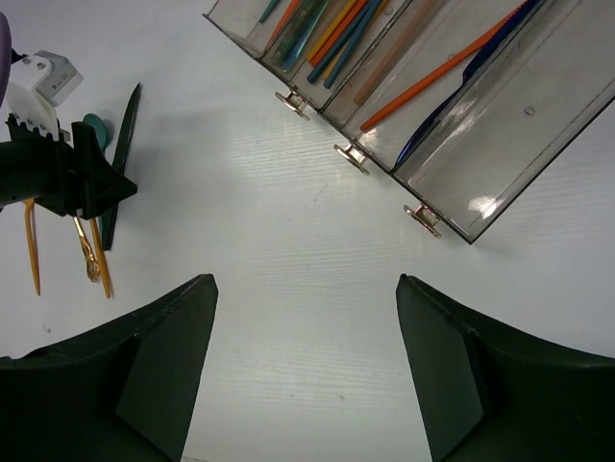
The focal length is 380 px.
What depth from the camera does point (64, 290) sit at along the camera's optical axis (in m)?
0.52

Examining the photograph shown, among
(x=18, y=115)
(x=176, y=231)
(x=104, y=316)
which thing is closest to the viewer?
(x=18, y=115)

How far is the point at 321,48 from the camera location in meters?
0.37

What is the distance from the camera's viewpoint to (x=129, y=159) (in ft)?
1.56

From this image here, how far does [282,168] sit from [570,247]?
262 millimetres

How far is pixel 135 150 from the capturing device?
0.47 meters

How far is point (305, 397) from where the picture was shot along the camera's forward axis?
1.253ft

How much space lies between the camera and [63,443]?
0.06 meters

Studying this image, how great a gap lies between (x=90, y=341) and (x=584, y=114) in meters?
0.35

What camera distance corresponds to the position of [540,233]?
0.30m

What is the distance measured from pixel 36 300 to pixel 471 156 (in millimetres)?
602

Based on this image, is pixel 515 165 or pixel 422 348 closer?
pixel 422 348

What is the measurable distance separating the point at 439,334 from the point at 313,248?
0.28 metres

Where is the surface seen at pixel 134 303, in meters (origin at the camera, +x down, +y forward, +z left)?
(0.093, 0.473, 0.213)

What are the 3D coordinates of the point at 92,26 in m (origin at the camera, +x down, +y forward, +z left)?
(-0.273, 0.504, 0.285)

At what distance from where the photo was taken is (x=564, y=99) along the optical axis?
0.29 meters

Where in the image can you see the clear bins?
(538, 106)

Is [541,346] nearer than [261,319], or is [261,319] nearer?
[541,346]
